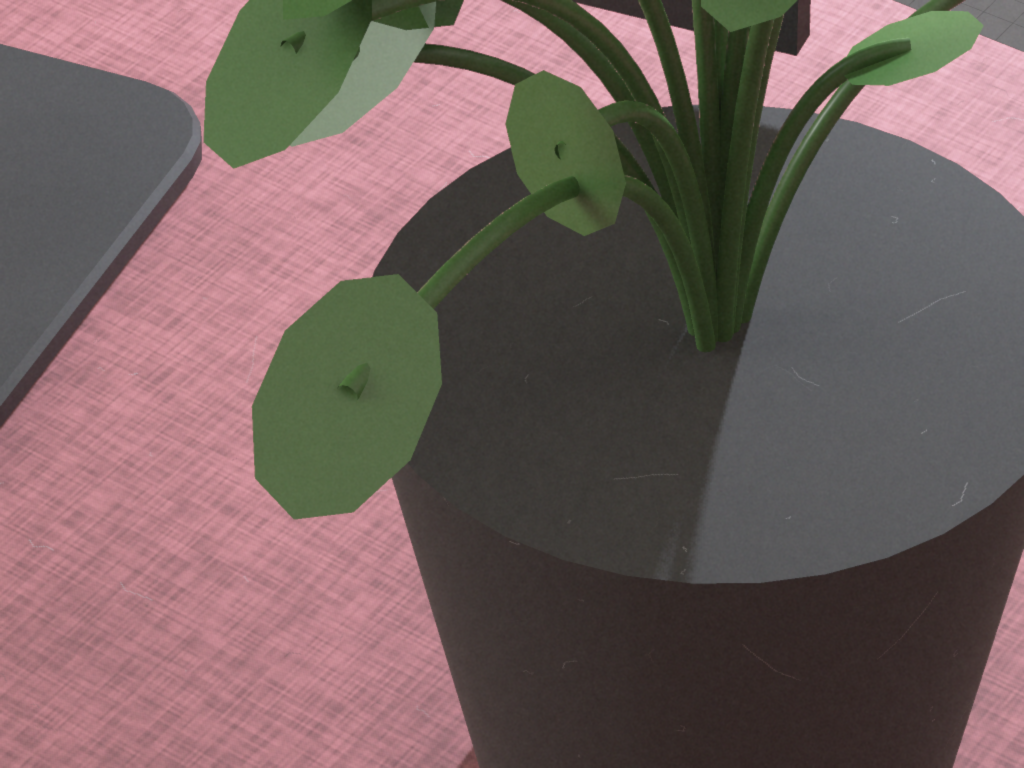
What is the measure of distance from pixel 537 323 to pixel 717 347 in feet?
0.12

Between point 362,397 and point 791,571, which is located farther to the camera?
point 791,571

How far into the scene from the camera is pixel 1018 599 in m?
0.97

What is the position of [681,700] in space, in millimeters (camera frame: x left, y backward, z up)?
(-34, -817, -64)

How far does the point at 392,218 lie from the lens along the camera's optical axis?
42.38 inches

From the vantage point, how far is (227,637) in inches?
37.95

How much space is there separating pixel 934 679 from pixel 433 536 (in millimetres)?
108

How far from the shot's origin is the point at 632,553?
0.79 m

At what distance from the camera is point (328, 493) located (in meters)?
0.66

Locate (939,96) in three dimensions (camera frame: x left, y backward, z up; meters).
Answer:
(-0.116, -1.108, 0.078)

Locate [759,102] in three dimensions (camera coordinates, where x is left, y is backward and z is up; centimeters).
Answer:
(-4.8, -78.8, 5.4)

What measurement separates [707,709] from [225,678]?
17.2 cm

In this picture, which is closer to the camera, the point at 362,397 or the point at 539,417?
the point at 362,397

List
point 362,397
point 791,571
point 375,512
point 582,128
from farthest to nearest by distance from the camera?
point 375,512 > point 791,571 > point 582,128 > point 362,397

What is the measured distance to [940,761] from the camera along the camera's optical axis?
877 millimetres

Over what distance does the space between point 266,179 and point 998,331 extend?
30.6 centimetres

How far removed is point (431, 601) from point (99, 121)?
0.27 m

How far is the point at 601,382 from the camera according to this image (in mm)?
828

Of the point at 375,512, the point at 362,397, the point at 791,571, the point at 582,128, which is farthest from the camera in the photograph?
the point at 375,512

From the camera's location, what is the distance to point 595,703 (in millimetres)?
827

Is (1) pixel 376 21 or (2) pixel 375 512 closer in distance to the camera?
(1) pixel 376 21

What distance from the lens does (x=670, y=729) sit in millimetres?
826

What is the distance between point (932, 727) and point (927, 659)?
0.03m
